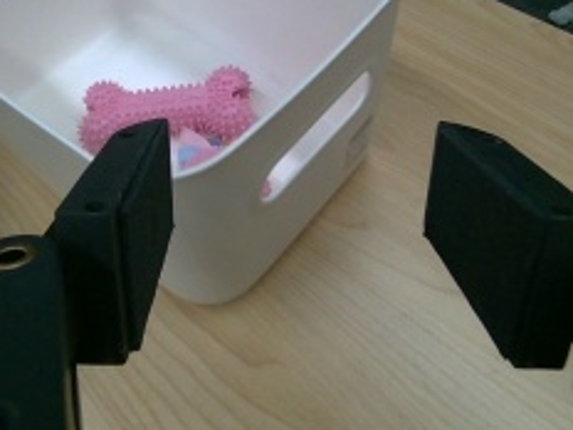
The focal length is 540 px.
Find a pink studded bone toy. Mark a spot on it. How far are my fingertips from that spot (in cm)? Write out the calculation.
Where the fingertips would meet: pixel (298, 174), depth ≈ 11.2 cm
Pink studded bone toy: pixel (203, 107), depth ≈ 34.6 cm
Ahead = object depth − fingertip depth = 34.6 − 11.2 = 23.4 cm
Right of the fingertips ≈ -4.2 cm
Down from the fingertips ≈ -2.9 cm
Straight-line distance = √(ahead² + right² + down²) = √(23.4² + (-4.2)² + (-2.9)²) = 24.0 cm
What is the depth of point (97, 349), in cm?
7.3
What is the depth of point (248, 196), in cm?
22.0
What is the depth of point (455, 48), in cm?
41.2
